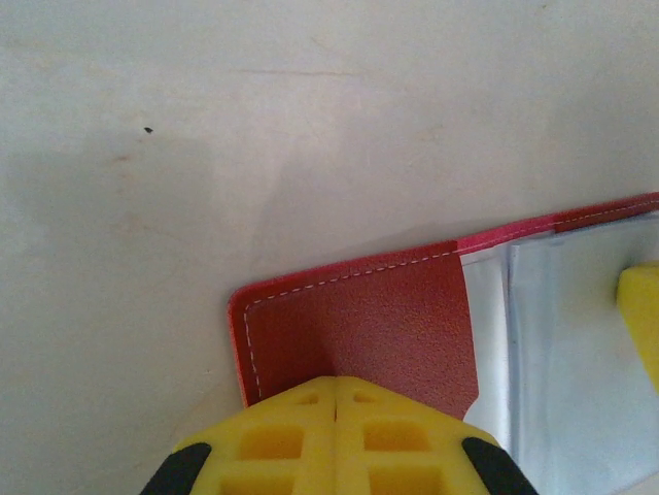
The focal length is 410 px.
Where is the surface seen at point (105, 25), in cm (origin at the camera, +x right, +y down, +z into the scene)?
(-3.9, -3.8, 6.9)

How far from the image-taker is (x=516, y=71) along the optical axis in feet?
0.363

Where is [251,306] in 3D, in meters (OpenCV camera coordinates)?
(-0.016, 0.013, 0.085)

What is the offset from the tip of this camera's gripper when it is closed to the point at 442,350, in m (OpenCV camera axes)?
(0.029, -0.007, 0.016)

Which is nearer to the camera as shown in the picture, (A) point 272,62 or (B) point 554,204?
(A) point 272,62

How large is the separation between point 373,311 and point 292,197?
0.112 feet

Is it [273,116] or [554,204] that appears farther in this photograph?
[554,204]

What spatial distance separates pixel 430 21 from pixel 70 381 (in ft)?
0.358

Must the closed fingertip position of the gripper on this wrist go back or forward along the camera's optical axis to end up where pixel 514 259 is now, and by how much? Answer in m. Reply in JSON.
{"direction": "forward", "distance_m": 0.024}

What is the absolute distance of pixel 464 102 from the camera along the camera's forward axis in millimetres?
104

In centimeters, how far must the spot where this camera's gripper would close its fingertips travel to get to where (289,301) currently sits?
2.6

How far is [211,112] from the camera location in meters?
0.078

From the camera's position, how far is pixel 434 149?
10.2cm

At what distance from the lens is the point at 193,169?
78mm

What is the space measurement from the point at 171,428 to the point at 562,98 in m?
0.136

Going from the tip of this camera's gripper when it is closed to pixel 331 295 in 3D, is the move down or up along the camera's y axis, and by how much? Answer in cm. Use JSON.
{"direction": "up", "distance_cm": 2.4}

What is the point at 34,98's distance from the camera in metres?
0.066

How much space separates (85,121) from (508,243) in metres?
0.106

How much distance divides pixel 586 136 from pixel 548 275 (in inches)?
1.80

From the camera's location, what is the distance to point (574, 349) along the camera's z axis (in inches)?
5.32

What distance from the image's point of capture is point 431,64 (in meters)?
0.098

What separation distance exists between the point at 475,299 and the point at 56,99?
0.346ft

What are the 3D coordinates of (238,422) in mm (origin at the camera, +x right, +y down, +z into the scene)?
(-16, 30, 70)

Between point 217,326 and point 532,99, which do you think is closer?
point 217,326

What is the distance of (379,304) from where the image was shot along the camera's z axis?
0.325 ft
